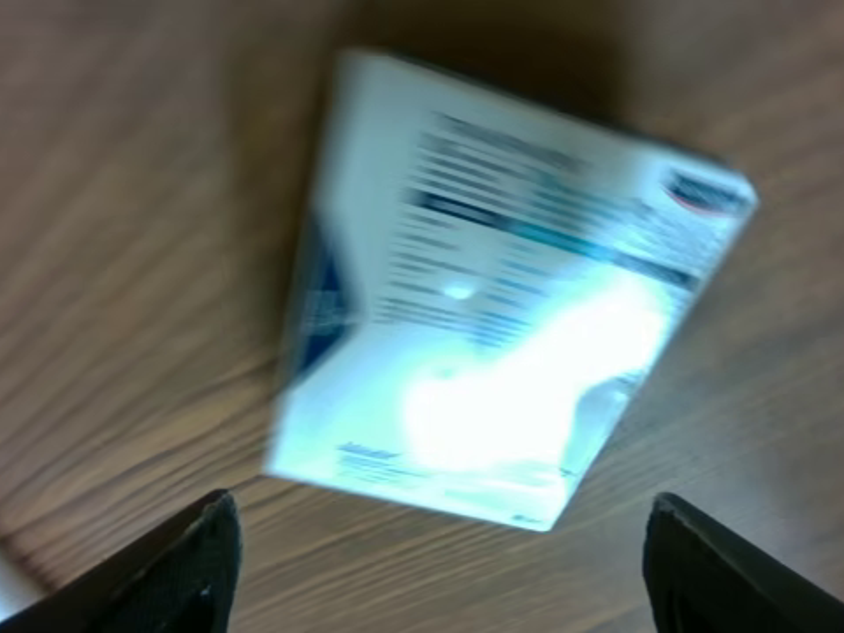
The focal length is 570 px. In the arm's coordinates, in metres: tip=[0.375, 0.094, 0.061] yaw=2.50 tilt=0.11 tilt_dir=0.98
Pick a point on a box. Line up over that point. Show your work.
Box: at (521, 231)
Spot straight below the gripper: (439, 363)
Error right in the image ≈ 0.016 m
Error up in the image ≈ 0.033 m
Image right, in the arm's axes = (cos(yaw), sin(yaw)) = (cos(2.50), sin(2.50)) = (-0.801, 0.598)
Image up, in the arm's axes = (-sin(yaw), cos(yaw)) = (-0.598, -0.801)
Move = error right · image right + error up · image up = 0.016 · (-0.801, 0.598) + 0.033 · (-0.598, -0.801) = (-0.033, -0.017) m
Target = tip + move = (0.375, 0.094) + (-0.033, -0.017) = (0.342, 0.077) m
Distance to move = √((-0.033)² + (-0.017)²) = 0.037 m
Lined up before the move (within 0.02 m)? 0.037 ≥ 0.02, so no
